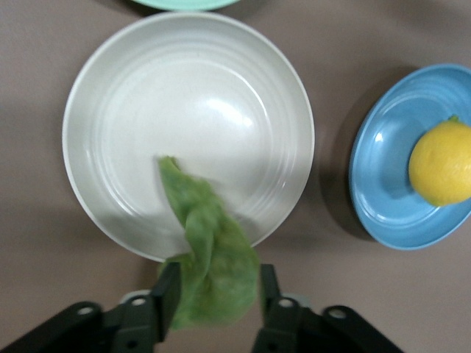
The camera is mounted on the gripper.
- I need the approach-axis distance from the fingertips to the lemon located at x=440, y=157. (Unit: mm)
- 119 millimeters.
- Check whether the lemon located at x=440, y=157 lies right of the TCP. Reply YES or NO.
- YES.
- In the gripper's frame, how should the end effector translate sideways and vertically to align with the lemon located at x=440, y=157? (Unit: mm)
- 208 millimeters right and 74 millimeters up.
